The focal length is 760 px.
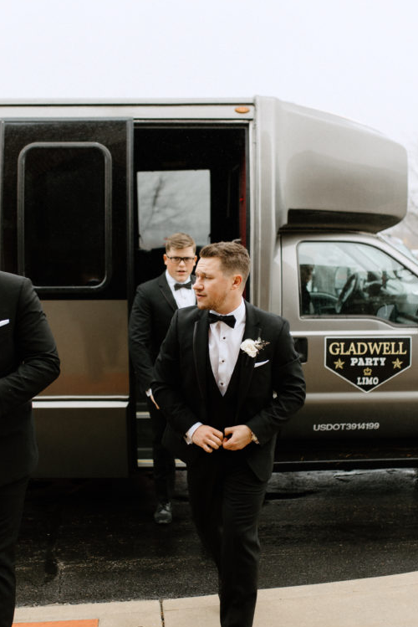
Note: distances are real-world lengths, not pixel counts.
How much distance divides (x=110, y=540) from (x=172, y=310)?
1.62 meters

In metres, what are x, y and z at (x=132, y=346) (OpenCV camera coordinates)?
(-0.51, 0.22, 5.07)

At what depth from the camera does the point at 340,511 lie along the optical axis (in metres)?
5.71

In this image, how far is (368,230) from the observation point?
6231mm

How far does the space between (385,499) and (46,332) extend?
380 centimetres

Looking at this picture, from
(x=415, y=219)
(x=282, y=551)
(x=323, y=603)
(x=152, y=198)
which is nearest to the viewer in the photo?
(x=323, y=603)

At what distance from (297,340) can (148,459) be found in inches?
57.2

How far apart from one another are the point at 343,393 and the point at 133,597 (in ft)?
7.04

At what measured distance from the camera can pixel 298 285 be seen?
18.5ft

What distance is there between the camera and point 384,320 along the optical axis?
5649 millimetres

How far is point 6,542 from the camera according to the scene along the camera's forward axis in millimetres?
3007

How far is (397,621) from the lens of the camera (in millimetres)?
3708

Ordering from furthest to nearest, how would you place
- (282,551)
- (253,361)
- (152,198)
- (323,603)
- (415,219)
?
(415,219)
(152,198)
(282,551)
(323,603)
(253,361)

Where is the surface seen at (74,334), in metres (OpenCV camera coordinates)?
(-0.93, 0.15, 5.25)

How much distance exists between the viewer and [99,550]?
16.2 ft

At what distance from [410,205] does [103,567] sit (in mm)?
45771

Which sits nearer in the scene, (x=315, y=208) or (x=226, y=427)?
(x=226, y=427)

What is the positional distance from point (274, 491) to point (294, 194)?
2434 mm

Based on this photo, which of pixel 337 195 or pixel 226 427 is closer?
pixel 226 427

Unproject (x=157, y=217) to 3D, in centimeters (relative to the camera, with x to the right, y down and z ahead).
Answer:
(-50, -93, 735)

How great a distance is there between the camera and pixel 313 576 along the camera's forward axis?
14.8 feet

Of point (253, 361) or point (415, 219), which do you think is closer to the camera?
point (253, 361)

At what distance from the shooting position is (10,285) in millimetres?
3118
